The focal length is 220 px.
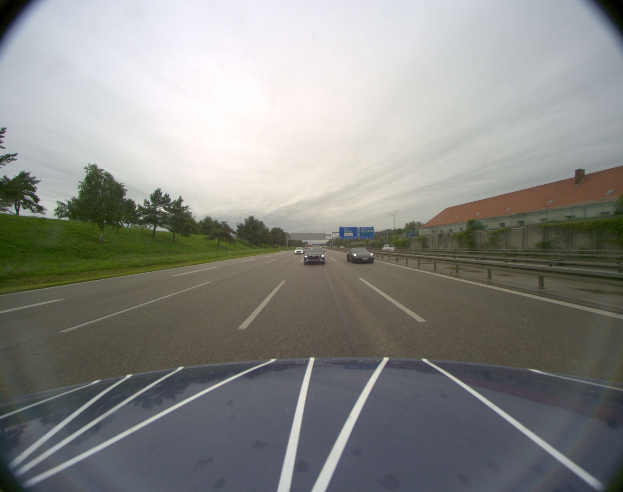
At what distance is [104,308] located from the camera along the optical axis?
21.4 ft

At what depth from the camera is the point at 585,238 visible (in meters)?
22.8

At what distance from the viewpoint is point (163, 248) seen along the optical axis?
35632 mm

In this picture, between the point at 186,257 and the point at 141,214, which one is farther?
the point at 141,214

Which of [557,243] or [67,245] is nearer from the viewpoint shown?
[67,245]

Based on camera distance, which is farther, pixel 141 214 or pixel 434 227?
pixel 434 227

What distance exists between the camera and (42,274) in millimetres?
13289

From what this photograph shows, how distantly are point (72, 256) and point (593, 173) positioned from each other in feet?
213

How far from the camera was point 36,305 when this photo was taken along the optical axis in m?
7.25

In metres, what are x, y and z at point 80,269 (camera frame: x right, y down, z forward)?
(-16.38, 1.49, 15.43)

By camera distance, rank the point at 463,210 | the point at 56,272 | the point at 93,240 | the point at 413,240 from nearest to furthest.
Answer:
1. the point at 56,272
2. the point at 93,240
3. the point at 463,210
4. the point at 413,240

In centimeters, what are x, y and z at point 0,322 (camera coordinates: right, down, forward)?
(-798, 189, 560)

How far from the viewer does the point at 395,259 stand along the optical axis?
70.7 ft

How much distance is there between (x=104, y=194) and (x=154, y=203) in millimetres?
11388

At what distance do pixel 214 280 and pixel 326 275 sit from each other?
19.6ft

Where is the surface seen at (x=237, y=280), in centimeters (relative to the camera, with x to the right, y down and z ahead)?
(-389, 166, 1126)

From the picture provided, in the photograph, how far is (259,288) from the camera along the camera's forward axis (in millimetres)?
9036

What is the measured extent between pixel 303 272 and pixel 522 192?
4998 cm

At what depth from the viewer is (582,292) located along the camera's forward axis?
21.7ft

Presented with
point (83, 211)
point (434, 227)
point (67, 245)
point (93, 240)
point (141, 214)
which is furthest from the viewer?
point (434, 227)

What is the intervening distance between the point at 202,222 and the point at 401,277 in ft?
269

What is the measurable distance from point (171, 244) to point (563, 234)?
187ft

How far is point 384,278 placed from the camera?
1047 cm
